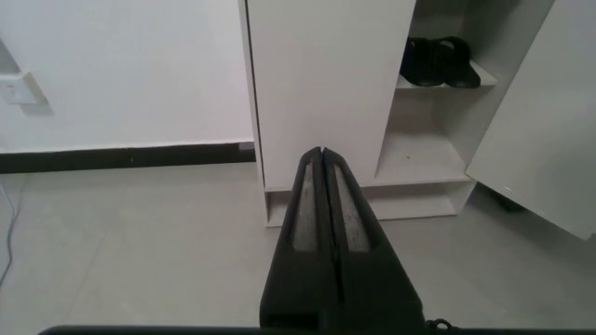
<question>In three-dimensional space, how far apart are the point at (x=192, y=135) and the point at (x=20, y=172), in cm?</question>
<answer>51.6 centimeters</answer>
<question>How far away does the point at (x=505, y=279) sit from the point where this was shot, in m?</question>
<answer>0.662 meters</answer>
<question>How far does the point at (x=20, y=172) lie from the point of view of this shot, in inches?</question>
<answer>34.1 inches</answer>
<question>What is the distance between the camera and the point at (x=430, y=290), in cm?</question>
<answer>64.1 centimeters</answer>
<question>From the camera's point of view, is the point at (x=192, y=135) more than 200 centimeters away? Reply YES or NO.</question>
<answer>NO</answer>
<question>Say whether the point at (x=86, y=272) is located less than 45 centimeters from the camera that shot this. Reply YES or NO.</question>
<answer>NO</answer>
